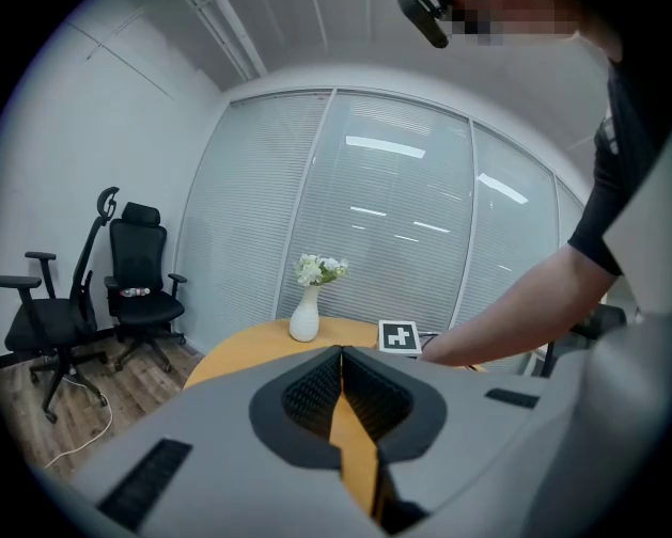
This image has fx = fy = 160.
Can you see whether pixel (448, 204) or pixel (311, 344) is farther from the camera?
pixel (448, 204)
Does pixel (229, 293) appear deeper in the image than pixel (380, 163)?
yes
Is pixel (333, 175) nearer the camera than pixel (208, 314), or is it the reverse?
pixel (333, 175)
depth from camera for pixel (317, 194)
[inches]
about 37.2 inches
